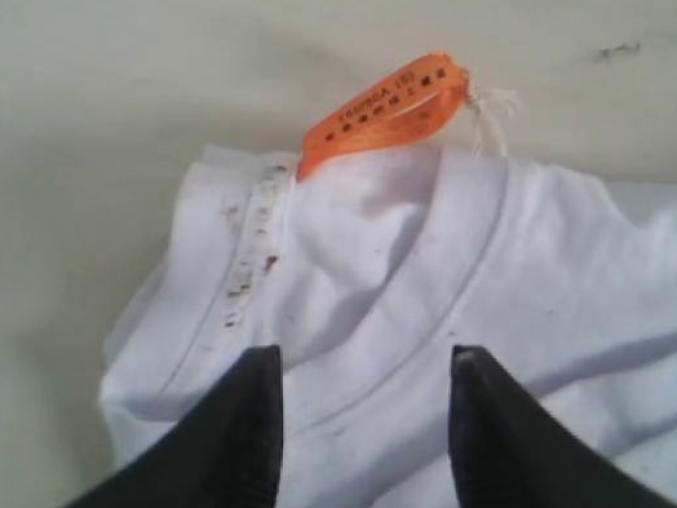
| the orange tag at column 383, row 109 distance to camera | 150 millimetres |
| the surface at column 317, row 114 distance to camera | 193 millimetres |
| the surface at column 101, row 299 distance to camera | 193 millimetres |
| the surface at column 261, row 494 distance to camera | 101 millimetres |
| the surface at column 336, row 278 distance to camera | 157 millimetres |
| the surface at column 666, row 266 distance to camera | 151 millimetres |
